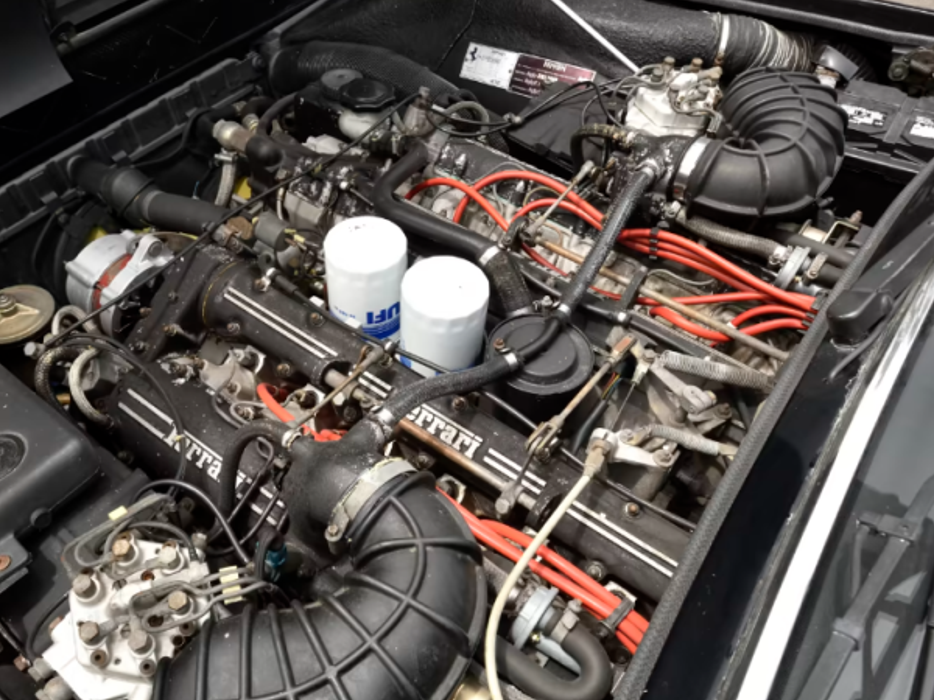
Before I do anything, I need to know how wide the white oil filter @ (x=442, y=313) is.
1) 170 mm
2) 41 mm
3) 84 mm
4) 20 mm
3) 84 mm
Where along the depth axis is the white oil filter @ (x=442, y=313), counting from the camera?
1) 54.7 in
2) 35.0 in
2) 35.0 in
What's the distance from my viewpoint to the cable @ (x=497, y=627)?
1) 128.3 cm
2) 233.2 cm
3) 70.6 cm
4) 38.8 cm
3) 70.6 cm
